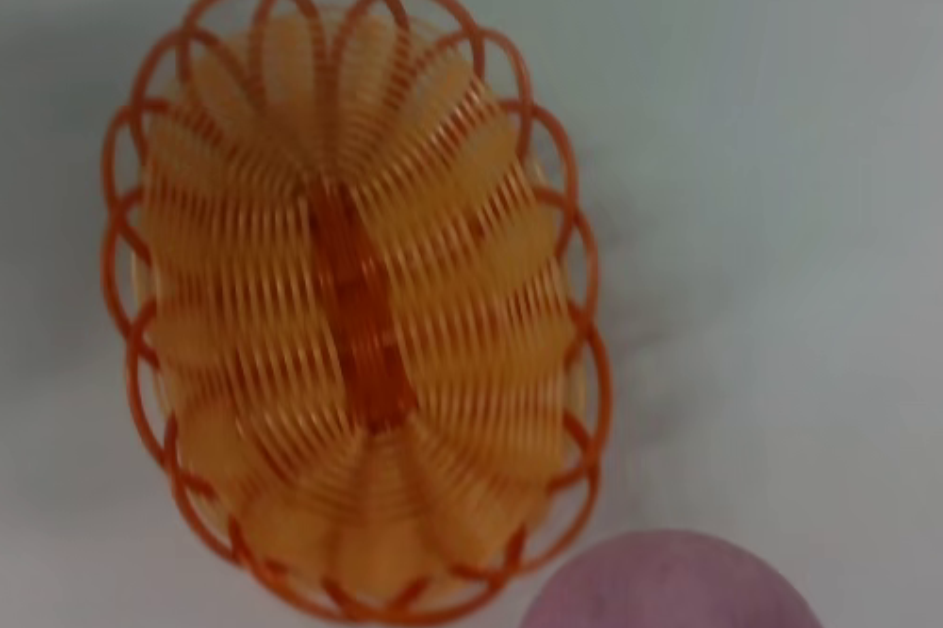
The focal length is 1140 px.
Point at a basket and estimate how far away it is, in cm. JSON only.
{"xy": [351, 317], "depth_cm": 32.3}
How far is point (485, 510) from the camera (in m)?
0.288
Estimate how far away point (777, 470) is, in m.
0.319
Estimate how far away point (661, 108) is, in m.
0.368
